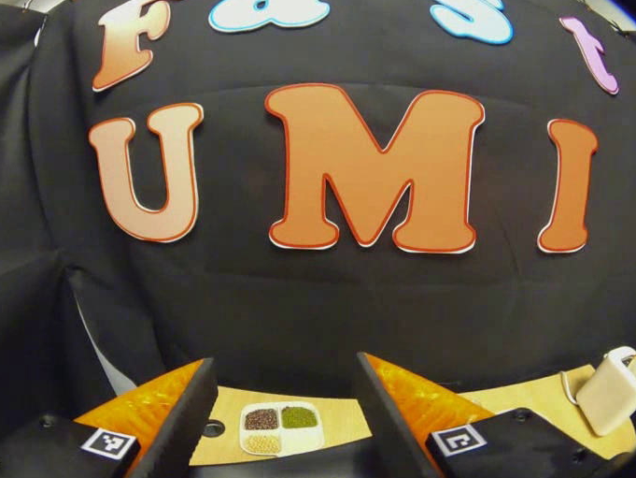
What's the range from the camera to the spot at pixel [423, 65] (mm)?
About 409 mm.

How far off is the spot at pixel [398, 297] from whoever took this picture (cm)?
About 53.4 cm.

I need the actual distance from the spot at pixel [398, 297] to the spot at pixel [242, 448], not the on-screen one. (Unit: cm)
About 44.0 cm.

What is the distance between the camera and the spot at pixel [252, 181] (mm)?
About 498 mm.

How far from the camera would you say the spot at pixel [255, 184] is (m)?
About 0.500 m.

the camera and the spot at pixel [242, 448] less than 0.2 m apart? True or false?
False.

